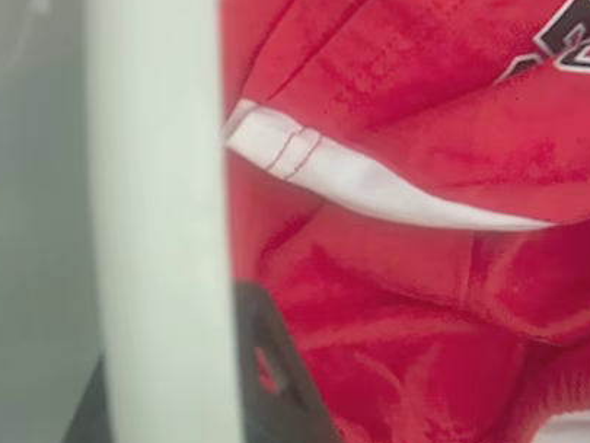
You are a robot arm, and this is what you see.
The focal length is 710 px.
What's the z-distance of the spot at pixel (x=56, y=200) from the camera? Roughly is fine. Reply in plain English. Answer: The z-distance from the camera to the spot at pixel (x=56, y=200) is 37 cm.
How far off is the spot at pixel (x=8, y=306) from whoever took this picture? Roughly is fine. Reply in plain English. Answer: The spot at pixel (x=8, y=306) is at a depth of 37 cm.
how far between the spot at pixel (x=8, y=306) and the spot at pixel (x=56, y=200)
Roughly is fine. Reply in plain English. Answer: The segment joining the spot at pixel (x=8, y=306) and the spot at pixel (x=56, y=200) has a length of 6 cm.
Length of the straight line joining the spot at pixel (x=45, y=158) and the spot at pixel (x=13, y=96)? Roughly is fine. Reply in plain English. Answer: From the spot at pixel (x=45, y=158) to the spot at pixel (x=13, y=96) it is 4 cm.
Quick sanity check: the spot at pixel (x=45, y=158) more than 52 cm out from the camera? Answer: nope
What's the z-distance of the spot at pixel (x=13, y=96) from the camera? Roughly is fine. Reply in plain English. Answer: Measured from the camera, the spot at pixel (x=13, y=96) is 36 cm away.
